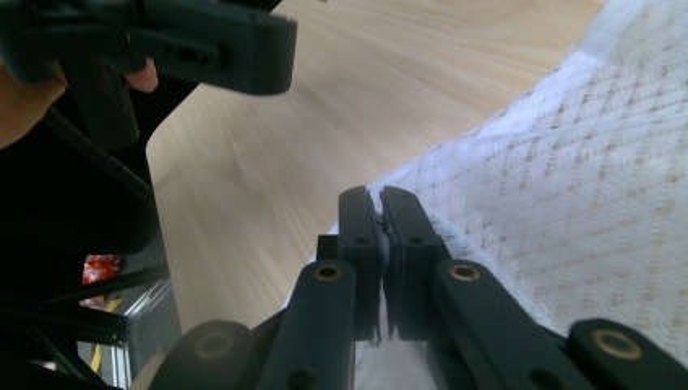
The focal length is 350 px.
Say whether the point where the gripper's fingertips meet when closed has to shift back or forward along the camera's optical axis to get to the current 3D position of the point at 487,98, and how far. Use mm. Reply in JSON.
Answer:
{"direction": "forward", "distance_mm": 50}

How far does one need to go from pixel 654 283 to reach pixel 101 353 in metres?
1.631

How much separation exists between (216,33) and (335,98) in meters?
0.133

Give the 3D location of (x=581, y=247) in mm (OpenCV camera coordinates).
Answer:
(76, 17, 111)

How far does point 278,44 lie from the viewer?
0.320ft

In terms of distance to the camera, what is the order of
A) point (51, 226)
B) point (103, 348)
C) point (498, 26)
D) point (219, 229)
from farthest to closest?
point (103, 348), point (51, 226), point (219, 229), point (498, 26)

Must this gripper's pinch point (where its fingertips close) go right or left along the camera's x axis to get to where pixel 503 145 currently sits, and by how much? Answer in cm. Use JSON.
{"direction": "right", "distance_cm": 5.4}

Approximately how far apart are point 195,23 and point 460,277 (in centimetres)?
9.0

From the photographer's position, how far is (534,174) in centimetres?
12.6

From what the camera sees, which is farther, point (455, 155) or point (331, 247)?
point (455, 155)

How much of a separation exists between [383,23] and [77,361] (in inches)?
53.11

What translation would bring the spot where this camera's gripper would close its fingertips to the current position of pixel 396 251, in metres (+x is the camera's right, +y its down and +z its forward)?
(0.003, 0.006, -0.035)

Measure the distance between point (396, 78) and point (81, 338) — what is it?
1442mm

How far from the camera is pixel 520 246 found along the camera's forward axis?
11.5 centimetres

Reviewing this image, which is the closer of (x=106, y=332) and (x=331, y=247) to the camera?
(x=331, y=247)

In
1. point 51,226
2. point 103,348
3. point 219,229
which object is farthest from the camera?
point 103,348

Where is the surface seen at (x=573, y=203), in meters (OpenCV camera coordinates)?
(0.076, 0.003, 0.116)

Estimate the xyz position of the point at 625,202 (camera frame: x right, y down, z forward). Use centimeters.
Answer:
(8.6, 0.2, 10.6)

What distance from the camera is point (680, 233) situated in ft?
0.315

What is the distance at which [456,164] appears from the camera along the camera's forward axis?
0.463ft

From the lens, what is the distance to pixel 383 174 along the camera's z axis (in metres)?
0.173

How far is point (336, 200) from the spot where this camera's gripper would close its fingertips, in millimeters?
70

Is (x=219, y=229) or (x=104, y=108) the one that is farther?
(x=219, y=229)

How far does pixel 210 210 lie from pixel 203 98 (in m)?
0.142

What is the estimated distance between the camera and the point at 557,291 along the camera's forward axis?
10.9cm

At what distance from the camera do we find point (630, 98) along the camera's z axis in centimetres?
11.5

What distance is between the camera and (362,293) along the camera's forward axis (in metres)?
0.076
